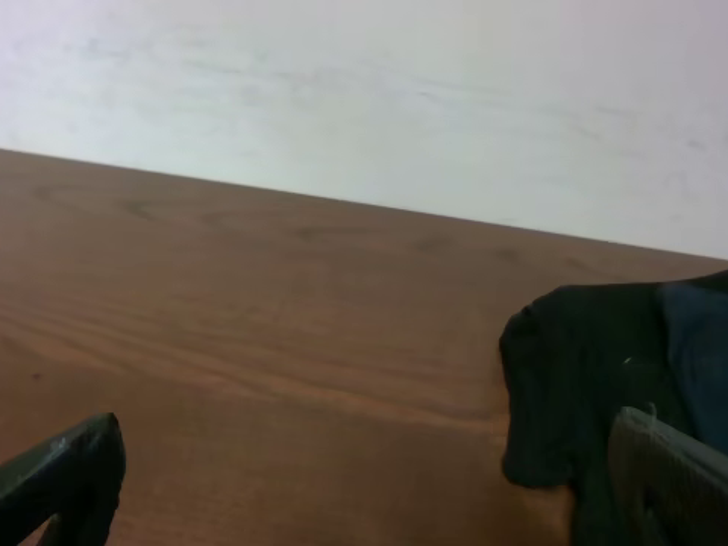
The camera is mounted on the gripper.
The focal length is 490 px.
Point column 433, row 522 sits 26.4 cm from the camera.
The actual distance between point column 357, row 508 and point column 419, row 123 is close to 42.3 cm.
The picture puts point column 373, row 446 at a depth of 30.3 cm.
The direct distance between point column 308, row 499 and point column 373, row 446 works out to 5.3 cm.
Out of point column 255, row 246 and point column 357, row 508, closest to the camera is point column 357, row 508.
From the camera's viewpoint, the closer of point column 419, row 123 and point column 308, row 499 is point column 308, row 499.
The estimated depth of point column 150, row 516 from the camera is 24.9 cm.
